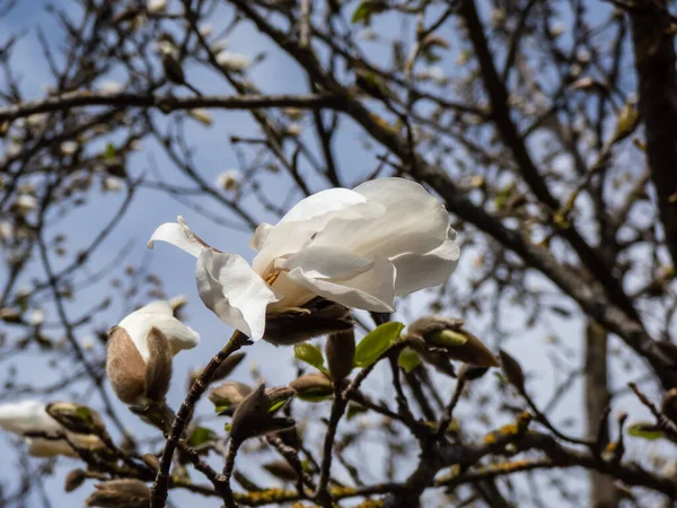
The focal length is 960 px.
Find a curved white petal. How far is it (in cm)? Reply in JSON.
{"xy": [394, 225], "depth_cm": 31.4}
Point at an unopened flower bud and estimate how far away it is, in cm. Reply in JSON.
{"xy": [146, 353], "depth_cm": 35.9}
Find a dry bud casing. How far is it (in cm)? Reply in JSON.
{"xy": [307, 323], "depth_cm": 30.5}
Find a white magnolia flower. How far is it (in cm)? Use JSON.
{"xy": [326, 255], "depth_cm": 29.1}
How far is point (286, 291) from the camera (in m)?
0.307
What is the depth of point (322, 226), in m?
0.302
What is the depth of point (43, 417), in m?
0.450
